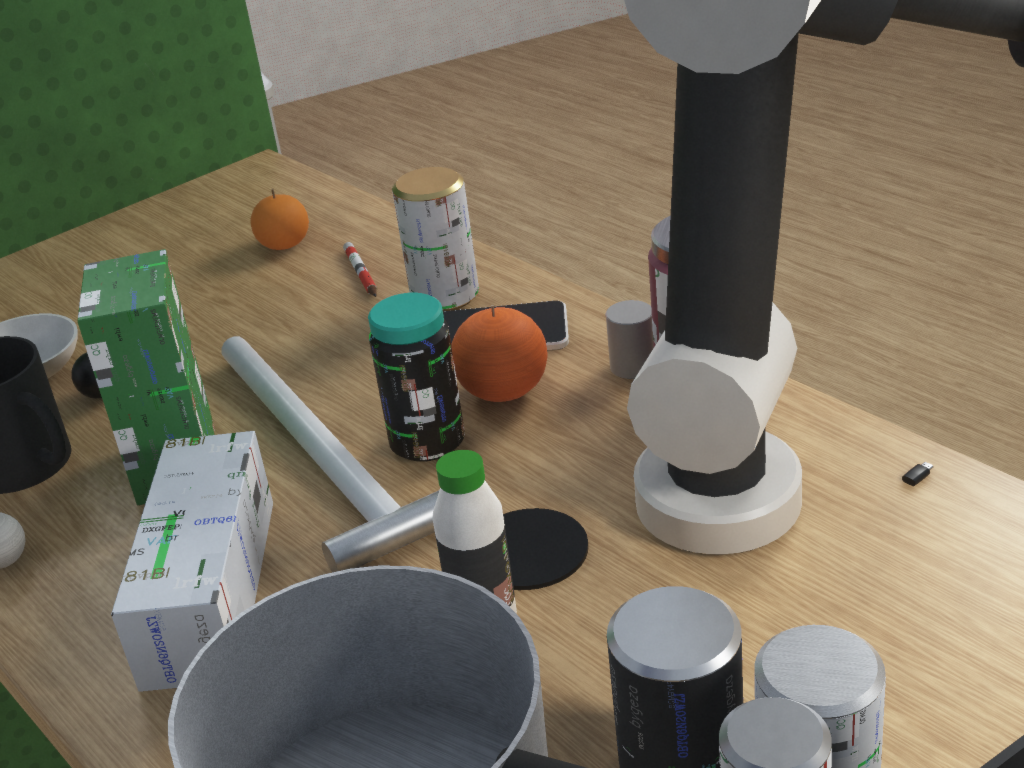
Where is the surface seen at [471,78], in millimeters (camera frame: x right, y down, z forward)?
(-115, -868, 3944)

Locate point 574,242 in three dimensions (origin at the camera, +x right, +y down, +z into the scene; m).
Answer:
(0.137, -0.309, 3.036)

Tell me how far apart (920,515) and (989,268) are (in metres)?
1.908

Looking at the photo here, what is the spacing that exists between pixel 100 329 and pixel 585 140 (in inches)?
101.91

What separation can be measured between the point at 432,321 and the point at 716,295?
0.821ft

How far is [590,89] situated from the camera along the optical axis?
3.776 metres

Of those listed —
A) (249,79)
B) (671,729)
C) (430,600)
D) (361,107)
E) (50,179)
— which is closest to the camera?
(671,729)

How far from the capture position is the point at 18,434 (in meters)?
1.114

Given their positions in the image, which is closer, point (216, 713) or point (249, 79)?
point (216, 713)

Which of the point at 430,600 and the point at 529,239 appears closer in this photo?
the point at 430,600

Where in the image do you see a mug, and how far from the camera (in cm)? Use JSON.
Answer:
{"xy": [28, 419], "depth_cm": 111.5}

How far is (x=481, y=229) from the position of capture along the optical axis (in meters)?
3.139

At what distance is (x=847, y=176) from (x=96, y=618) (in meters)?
2.498

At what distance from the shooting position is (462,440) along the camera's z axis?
111.7 centimetres

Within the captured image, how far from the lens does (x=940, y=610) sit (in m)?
0.907

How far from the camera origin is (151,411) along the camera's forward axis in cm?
105.9

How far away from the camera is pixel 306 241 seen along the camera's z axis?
1464 millimetres

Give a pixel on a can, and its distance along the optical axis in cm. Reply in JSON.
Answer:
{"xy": [673, 677], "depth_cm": 73.6}

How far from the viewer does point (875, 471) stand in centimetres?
103.6
